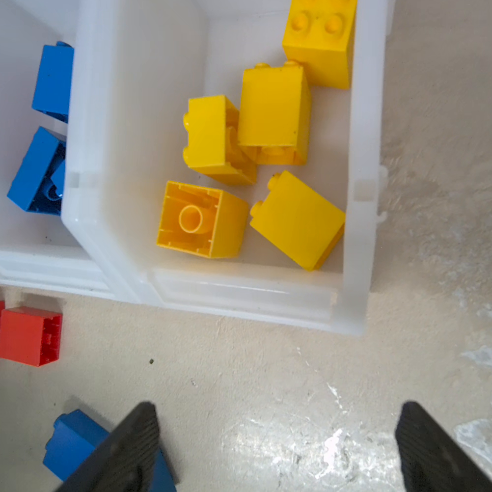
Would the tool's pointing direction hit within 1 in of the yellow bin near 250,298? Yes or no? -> yes
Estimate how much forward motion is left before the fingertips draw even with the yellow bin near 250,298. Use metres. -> Around 0.070 m forward.
